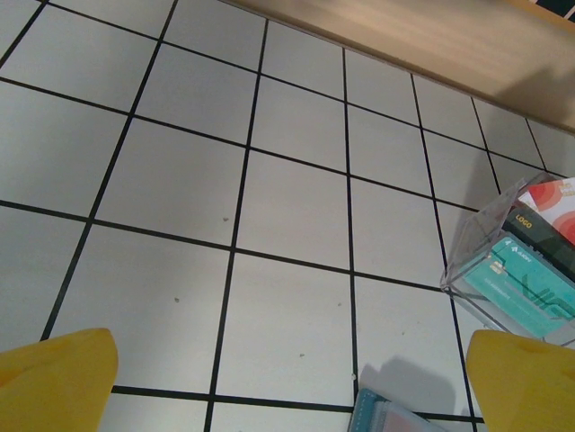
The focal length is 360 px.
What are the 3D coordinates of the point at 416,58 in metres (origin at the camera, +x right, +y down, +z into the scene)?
(0.180, -0.220, 0.486)

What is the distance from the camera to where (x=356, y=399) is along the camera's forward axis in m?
0.24

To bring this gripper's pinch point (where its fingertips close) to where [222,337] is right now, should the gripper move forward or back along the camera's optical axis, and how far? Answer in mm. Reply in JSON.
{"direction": "forward", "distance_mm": 140}

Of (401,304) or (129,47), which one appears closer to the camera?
(401,304)

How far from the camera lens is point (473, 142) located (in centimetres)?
44.1

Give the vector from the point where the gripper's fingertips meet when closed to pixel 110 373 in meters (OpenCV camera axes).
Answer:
(-0.047, 0.006, -0.002)

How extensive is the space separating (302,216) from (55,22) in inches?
10.80

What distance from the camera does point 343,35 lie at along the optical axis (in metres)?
0.47

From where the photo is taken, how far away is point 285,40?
0.41 meters

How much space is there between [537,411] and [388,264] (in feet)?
0.79

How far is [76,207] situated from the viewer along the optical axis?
0.792 ft

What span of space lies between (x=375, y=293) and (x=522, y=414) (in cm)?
21.8

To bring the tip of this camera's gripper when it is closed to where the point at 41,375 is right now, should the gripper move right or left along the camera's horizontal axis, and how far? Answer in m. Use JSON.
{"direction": "left", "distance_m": 0.048}

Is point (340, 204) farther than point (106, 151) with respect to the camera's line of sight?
Yes

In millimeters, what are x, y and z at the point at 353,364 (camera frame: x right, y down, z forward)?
(49, 106, 256)

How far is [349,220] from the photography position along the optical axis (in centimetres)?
31.7

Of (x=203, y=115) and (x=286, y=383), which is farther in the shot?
(x=203, y=115)

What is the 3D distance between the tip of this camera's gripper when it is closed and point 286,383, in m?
0.16

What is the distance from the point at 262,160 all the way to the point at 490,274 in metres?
0.23

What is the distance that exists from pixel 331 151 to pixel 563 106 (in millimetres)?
442

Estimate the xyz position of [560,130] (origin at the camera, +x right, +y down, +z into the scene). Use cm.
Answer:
(42.0, -13.3, 53.8)

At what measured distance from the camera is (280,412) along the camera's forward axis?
22.5cm

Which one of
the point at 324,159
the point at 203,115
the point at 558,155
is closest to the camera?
the point at 203,115

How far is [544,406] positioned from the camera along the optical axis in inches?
2.69

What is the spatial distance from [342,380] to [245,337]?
0.07 metres

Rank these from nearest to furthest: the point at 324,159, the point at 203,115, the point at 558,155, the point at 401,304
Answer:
the point at 401,304, the point at 203,115, the point at 324,159, the point at 558,155

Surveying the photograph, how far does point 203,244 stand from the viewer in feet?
0.85
